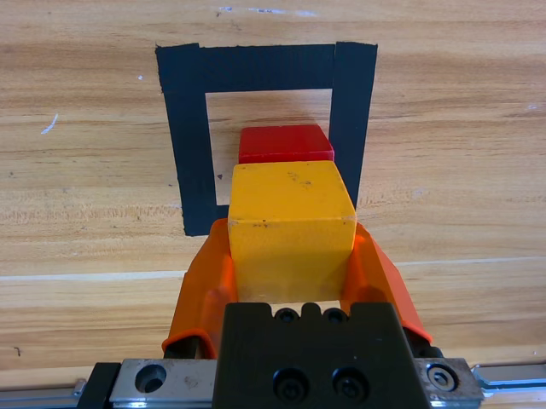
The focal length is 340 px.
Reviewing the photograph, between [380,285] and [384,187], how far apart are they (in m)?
0.102

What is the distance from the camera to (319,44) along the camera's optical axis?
153 mm

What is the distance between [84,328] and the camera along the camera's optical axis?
0.237m

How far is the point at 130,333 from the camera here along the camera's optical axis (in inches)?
9.50

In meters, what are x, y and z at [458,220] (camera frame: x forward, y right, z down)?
(0.206, 0.115, 0.005)

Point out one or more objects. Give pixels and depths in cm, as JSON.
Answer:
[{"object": "yellow cube", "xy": [292, 223], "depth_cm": 11.0}, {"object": "red cube", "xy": [285, 145], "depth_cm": 14.7}, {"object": "black tape square", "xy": [193, 136], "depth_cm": 17.2}]

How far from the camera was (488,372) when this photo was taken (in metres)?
0.277

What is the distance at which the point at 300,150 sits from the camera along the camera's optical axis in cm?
14.1

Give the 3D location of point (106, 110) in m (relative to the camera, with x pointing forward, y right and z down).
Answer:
(0.164, -0.082, -0.050)

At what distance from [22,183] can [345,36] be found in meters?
0.184

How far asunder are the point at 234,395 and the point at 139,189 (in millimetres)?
148

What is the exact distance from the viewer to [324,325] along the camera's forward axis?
0.077 metres

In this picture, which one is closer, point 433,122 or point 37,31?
point 37,31

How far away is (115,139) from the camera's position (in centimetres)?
17.1

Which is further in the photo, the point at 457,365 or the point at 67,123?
the point at 67,123

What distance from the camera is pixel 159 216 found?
19.4 cm

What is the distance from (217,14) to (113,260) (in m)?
0.153

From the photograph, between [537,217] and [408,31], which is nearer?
[408,31]
